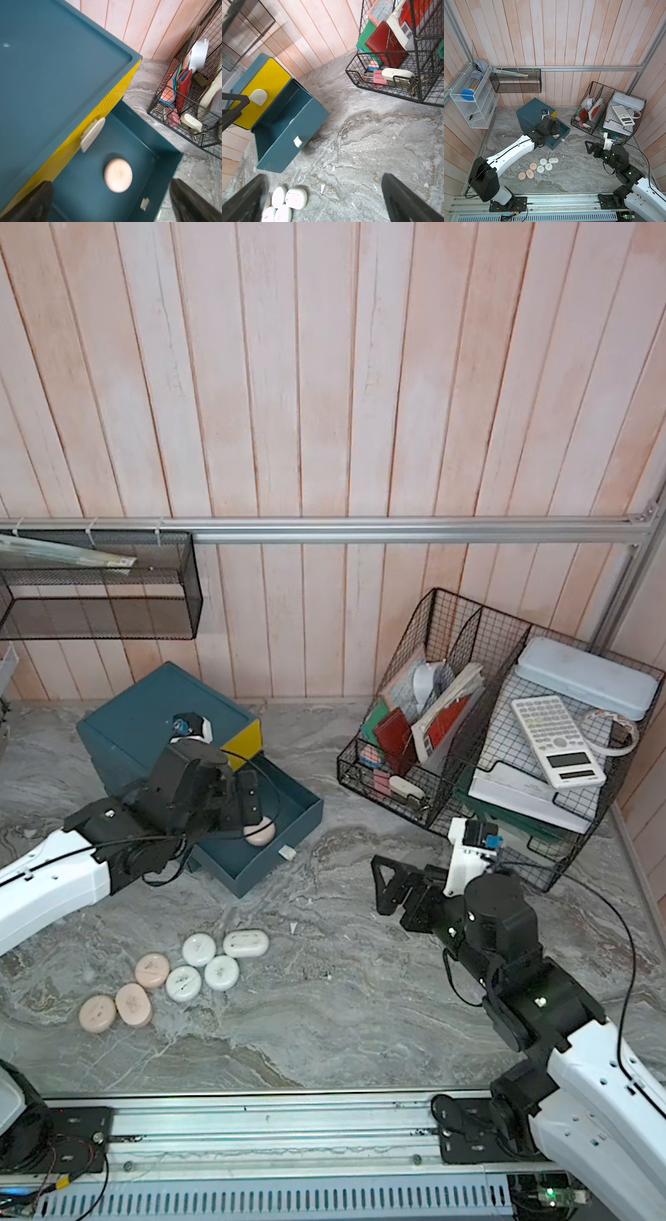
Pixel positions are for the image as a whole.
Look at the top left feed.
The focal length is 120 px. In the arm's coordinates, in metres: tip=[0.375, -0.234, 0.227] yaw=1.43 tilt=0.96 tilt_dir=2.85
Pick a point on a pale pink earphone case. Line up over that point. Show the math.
Pale pink earphone case: at (117, 175)
Where the gripper would land: (94, 183)
Offset right in the image: about 0.035 m
Offset up in the image: about 0.010 m
Image right, in the arm's axes = (cos(yaw), sin(yaw)) = (cos(1.43), sin(1.43)) = (0.140, 0.990)
Image up, in the arm's axes = (-sin(yaw), cos(yaw)) = (-0.990, 0.140)
Move = offset right * image right + offset up * image up = 0.035 * (0.140, 0.990) + 0.010 * (-0.990, 0.140) = (-0.005, 0.036) m
Target = tip + move = (0.375, -0.234) + (-0.005, 0.036) = (0.370, -0.198) m
Length of the move = sqrt((-0.005)^2 + 0.036^2) = 0.036 m
Lined up before moving (within 0.02 m)? 0.036 >= 0.02, so no
